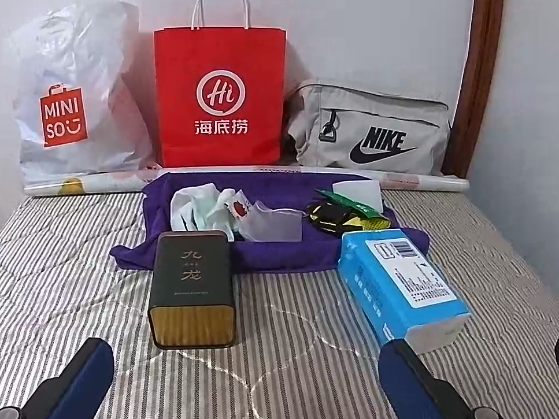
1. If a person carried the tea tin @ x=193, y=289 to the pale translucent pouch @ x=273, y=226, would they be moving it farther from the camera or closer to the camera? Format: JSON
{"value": "farther"}
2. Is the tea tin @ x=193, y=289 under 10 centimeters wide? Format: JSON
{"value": true}
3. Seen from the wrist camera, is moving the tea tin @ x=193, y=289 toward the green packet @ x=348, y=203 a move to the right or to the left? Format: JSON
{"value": "right"}
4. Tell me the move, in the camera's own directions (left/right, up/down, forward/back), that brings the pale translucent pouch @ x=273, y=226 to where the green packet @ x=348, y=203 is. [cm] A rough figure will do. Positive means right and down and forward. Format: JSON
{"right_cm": 10, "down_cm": -3, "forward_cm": -5}
